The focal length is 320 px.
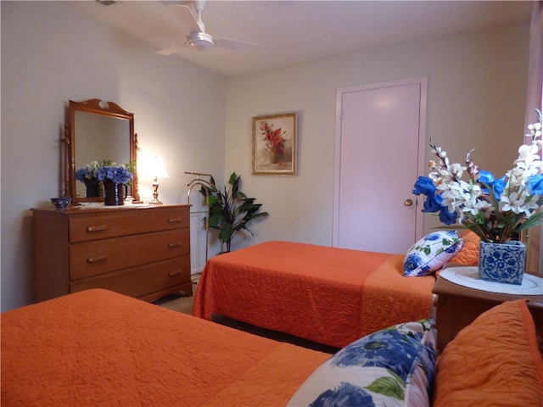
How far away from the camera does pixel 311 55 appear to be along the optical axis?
3717mm

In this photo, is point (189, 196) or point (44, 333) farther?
point (189, 196)

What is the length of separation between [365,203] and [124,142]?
2.63 meters

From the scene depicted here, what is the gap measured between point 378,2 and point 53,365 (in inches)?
122

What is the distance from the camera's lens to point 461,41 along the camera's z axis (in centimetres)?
312

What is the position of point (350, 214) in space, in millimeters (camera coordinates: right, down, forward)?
(917, 123, 3703)

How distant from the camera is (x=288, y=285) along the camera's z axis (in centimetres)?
214

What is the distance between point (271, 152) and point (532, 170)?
10.5 ft

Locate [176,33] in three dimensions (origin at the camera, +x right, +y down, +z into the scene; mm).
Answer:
(-947, -1704, 3209)

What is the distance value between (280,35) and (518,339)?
3.25 meters

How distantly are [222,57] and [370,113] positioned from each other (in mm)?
1827

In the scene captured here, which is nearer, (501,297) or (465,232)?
(501,297)

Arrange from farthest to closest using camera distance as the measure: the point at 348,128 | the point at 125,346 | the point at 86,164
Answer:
1. the point at 348,128
2. the point at 86,164
3. the point at 125,346

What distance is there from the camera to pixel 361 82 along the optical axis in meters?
3.59

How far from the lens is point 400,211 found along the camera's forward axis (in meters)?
3.43

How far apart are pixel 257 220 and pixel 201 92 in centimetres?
183

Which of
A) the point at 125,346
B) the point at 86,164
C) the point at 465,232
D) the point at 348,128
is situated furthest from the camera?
the point at 348,128

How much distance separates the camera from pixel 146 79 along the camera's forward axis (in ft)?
11.3

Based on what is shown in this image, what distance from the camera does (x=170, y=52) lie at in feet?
9.01

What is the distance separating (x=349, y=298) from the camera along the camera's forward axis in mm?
1952

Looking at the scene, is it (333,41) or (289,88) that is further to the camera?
(289,88)

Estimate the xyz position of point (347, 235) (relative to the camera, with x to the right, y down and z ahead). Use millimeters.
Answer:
(886, 371, 3738)

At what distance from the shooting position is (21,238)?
255 cm
